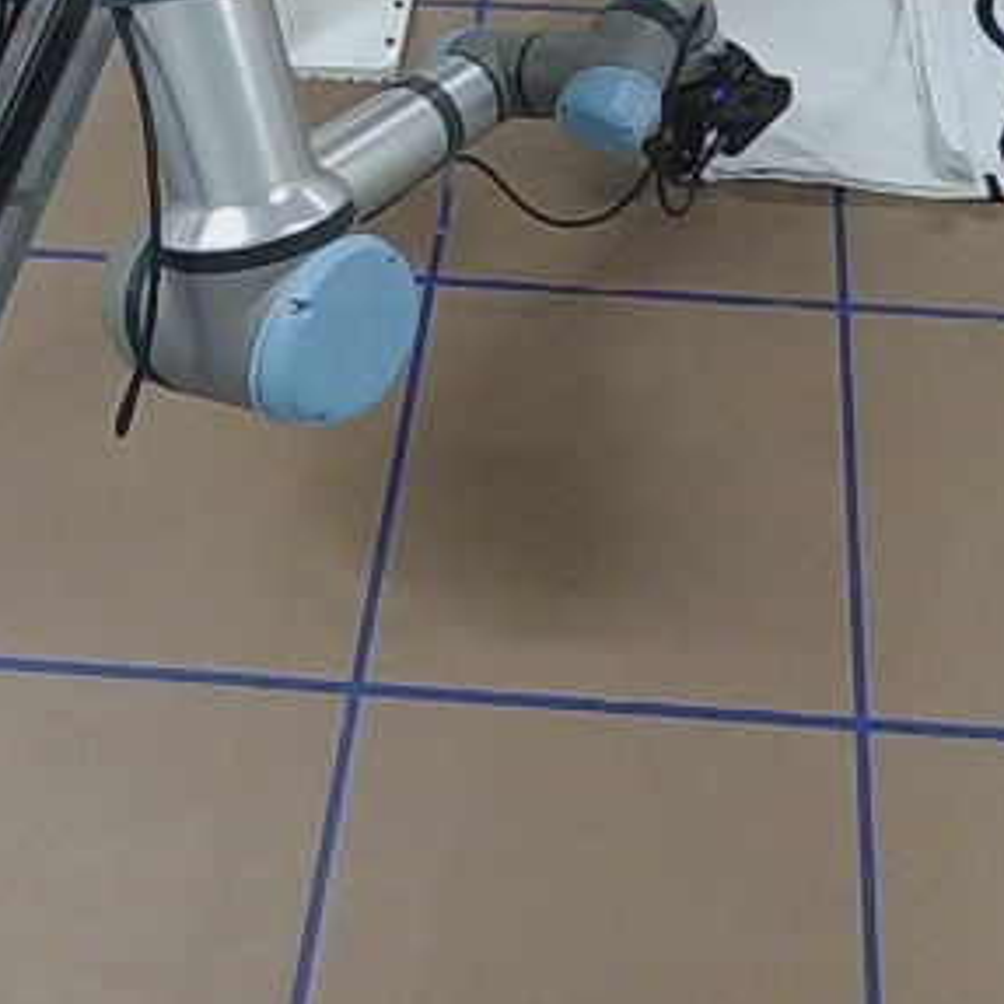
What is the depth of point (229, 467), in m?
1.143
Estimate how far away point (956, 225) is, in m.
1.302
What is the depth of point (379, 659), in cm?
103.6
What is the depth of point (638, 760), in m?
0.992
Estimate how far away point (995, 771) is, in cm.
98.9
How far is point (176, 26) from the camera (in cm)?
67.0
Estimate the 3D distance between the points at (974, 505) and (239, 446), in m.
0.649
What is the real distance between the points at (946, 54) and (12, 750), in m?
1.133
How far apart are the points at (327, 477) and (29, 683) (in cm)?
28.3
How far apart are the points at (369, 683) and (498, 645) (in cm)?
10.6
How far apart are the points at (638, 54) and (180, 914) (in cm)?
72.8
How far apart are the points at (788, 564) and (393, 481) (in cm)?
34.9
